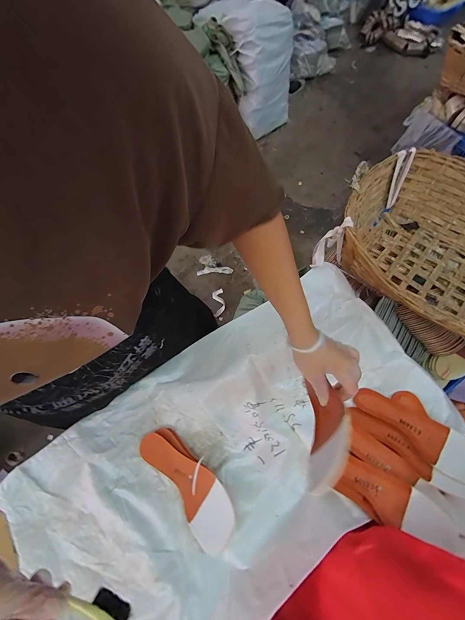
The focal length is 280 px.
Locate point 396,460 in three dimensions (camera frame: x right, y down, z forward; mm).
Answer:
(312, 287, 536)

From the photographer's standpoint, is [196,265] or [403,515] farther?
[196,265]

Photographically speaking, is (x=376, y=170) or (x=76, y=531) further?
(x=376, y=170)

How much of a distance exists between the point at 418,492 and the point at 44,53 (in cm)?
71.5

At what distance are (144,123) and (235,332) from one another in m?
0.502

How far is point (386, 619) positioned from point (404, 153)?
994 millimetres

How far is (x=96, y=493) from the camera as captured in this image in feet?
1.884

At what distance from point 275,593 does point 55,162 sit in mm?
663

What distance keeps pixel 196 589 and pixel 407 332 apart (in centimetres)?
74.3

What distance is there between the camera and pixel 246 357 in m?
0.613

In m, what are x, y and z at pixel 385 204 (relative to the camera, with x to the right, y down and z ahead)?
(0.489, -0.337, 0.897)

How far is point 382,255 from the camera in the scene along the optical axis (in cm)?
81.7

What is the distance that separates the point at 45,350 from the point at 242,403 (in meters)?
0.450

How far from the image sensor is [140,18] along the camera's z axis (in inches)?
6.93

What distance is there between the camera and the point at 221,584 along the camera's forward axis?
51.3cm

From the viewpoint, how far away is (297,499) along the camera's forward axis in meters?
0.550

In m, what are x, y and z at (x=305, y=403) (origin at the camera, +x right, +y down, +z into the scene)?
(0.164, 0.210, 0.634)

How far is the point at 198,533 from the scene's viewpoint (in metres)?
0.540

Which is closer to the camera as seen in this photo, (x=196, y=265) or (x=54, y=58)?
(x=54, y=58)

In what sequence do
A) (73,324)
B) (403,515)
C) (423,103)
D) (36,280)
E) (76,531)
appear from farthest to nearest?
(423,103) > (76,531) > (403,515) > (73,324) > (36,280)

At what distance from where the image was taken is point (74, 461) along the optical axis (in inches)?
23.24

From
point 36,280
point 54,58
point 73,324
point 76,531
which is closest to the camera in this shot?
point 54,58

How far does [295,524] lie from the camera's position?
0.526 metres
